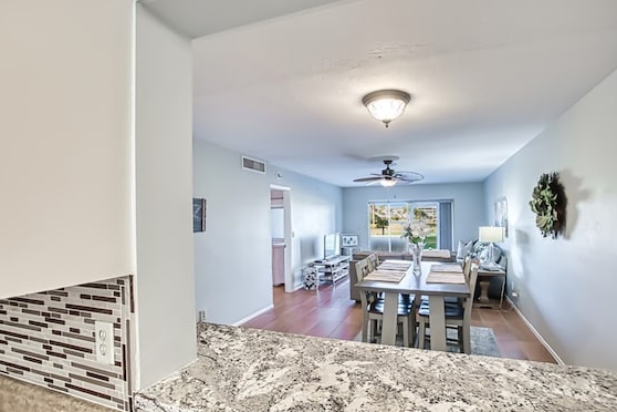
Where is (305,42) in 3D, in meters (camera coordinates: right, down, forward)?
(-0.01, -0.86, 1.73)

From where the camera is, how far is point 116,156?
81cm

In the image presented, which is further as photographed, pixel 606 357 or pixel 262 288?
pixel 262 288

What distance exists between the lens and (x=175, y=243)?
947 mm

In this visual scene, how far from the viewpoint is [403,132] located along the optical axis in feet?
11.3

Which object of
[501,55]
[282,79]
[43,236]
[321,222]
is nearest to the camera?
[43,236]

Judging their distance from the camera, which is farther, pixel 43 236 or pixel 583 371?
pixel 583 371

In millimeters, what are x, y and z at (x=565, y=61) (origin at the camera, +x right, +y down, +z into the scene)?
(1562, -873, 1907)

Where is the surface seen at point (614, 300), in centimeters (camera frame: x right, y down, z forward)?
(202, 62, 201)

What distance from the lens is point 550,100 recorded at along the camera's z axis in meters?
2.53

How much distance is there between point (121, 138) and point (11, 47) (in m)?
0.25

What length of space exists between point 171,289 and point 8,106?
551 mm

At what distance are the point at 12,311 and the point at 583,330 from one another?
348 cm

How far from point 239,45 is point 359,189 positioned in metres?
7.74

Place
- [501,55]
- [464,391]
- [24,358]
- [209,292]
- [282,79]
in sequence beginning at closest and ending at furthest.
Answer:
[464,391]
[24,358]
[501,55]
[282,79]
[209,292]

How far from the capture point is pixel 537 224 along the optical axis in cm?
325

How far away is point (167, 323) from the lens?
91 cm

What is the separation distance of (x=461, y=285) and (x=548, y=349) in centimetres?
128

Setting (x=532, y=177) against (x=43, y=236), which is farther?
(x=532, y=177)

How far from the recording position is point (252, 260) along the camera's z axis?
15.5 feet

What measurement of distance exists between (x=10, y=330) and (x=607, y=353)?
10.6ft

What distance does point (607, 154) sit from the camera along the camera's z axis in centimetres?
214

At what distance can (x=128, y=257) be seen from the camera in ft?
2.71
